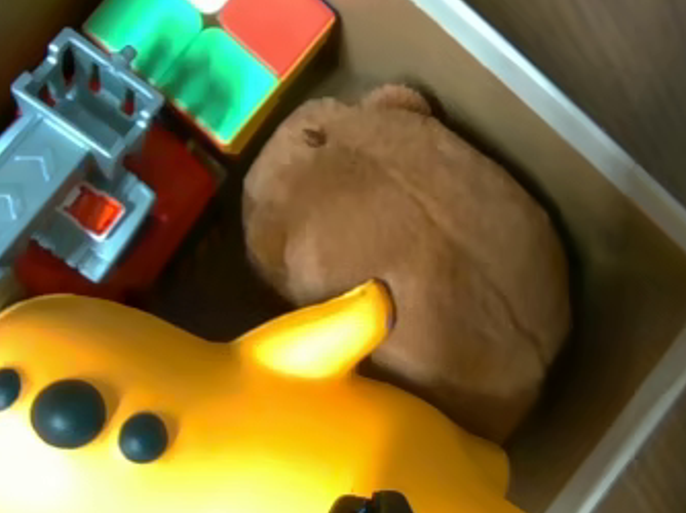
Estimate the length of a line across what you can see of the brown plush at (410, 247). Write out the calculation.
Physical span ~ 10.1 cm
Edges: (278, 130), (547, 368)
Span in the image = sqrt((547 - 278)**2 + (368 - 130)**2) = 359 px
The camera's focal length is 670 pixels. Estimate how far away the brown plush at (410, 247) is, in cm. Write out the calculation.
Distance from the camera = focal length * physical span / span in the image = 670 * 10.1 / 359 = 18.8 cm
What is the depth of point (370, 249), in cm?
18.0
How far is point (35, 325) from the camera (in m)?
0.14
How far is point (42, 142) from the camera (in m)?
0.15
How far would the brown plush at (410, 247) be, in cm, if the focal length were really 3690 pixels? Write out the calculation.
Distance from the camera = focal length * physical span / span in the image = 3690 * 10.1 / 359 = 103.8 cm
